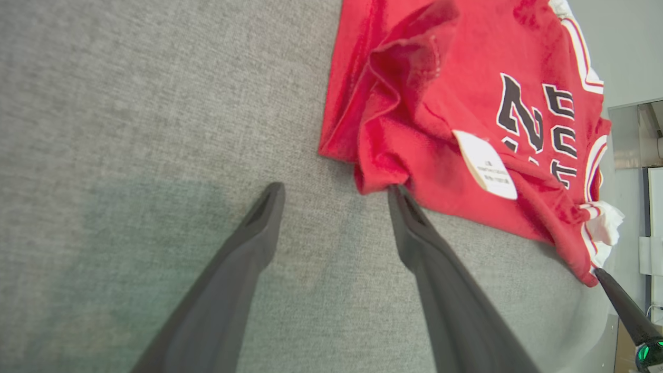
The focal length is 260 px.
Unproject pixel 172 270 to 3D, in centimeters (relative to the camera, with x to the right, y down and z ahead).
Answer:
(-5.5, 2.9, 8.9)

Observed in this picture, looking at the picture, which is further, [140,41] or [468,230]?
[468,230]

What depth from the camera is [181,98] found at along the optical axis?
3.43 inches

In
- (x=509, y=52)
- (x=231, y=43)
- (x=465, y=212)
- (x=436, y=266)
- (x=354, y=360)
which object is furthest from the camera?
(x=509, y=52)

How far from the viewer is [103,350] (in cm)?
8.1

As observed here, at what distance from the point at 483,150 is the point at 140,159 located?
13.8cm

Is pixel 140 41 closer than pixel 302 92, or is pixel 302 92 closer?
pixel 140 41

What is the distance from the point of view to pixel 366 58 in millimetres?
118

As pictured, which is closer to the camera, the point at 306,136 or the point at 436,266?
the point at 436,266

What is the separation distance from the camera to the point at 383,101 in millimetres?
109

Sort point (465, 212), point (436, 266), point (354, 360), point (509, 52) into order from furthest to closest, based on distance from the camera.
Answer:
1. point (509, 52)
2. point (465, 212)
3. point (354, 360)
4. point (436, 266)

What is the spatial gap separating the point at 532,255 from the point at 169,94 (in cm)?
28.6

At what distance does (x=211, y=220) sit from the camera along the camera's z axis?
0.094m

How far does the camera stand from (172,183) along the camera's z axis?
0.285 feet

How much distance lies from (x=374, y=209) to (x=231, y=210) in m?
0.068

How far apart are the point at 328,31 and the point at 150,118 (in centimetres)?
8.4

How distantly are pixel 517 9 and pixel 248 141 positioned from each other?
253 millimetres

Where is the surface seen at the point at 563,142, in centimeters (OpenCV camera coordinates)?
(22.6, -4.3, 24.3)

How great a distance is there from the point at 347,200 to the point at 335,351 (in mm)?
74

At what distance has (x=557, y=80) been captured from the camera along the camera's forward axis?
0.236 m

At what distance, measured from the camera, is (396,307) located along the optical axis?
0.468 feet

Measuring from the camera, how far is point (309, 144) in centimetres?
11.1

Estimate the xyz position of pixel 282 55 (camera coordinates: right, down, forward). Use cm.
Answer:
(-2.0, -5.5, 10.5)
